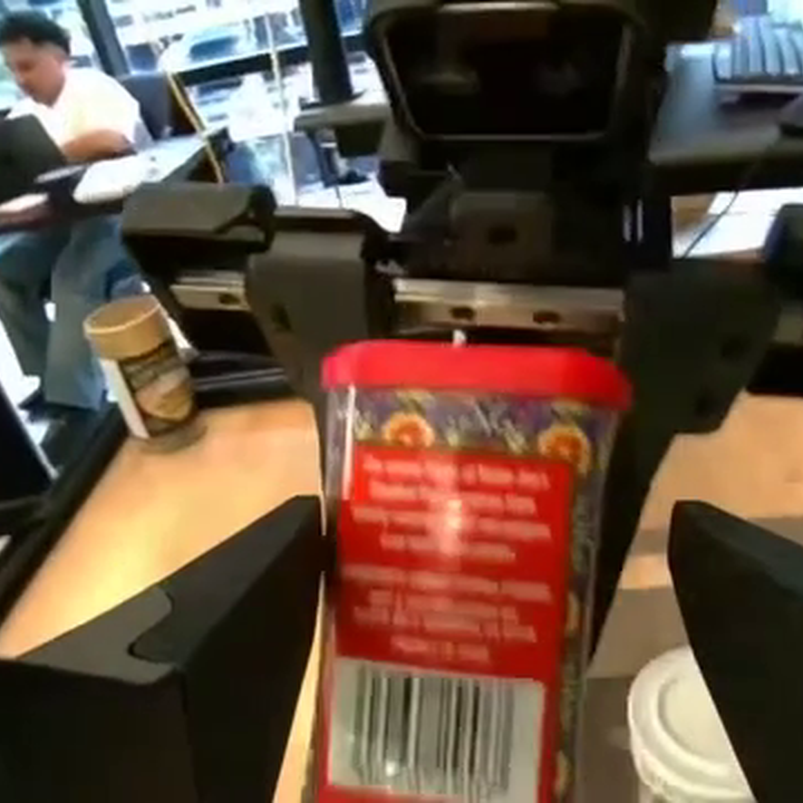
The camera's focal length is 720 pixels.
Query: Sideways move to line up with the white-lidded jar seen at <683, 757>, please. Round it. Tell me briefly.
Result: That's 2 inches right.
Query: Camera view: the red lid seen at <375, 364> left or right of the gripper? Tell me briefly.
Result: Should be left.
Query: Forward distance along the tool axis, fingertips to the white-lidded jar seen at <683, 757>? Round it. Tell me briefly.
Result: 2 inches forward.
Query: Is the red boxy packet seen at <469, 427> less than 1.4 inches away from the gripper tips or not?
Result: yes
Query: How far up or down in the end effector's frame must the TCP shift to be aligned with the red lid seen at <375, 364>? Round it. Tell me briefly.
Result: It's 1 inch up.
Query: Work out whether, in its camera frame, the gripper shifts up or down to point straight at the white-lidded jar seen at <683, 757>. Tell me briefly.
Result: Down, as the camera sees it.
